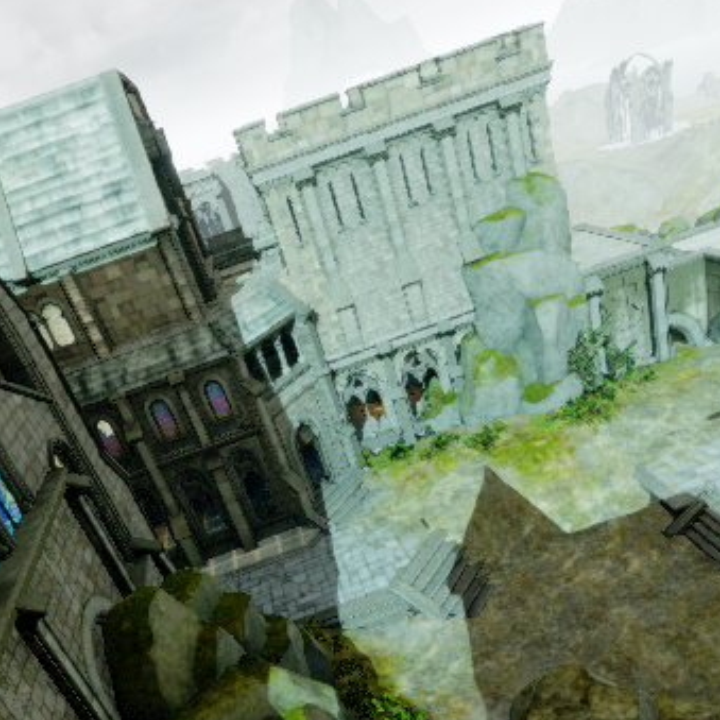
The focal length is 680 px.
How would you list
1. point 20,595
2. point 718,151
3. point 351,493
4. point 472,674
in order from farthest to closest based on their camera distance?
point 718,151, point 351,493, point 472,674, point 20,595

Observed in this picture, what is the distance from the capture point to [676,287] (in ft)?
122

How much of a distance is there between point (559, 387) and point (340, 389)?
10.8 meters

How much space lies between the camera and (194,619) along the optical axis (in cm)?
1787

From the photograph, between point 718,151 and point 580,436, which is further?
point 718,151

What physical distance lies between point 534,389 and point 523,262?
6157 mm

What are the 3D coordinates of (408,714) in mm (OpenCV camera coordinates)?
(1519, 10976, 19453)

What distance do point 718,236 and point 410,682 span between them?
98.5ft

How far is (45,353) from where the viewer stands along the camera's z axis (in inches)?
872

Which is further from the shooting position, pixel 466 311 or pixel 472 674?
pixel 466 311

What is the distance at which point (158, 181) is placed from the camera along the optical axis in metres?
32.0

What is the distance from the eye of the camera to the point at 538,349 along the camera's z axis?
111 feet

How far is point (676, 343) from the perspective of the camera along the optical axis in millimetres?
39236

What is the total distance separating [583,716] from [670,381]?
2671cm

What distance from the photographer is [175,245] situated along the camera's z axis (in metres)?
28.8

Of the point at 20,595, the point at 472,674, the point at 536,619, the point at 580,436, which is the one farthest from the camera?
the point at 580,436

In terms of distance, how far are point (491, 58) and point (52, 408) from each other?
23668mm

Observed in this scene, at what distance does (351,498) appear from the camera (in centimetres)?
3334

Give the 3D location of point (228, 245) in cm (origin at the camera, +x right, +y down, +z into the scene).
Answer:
(-886, -720, 4714)

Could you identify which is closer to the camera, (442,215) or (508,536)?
(508,536)

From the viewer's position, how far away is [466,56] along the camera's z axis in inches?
1261

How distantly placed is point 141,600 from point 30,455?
4908 mm

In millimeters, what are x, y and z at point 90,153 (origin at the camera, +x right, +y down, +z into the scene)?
(-11110, -8121, 29485)
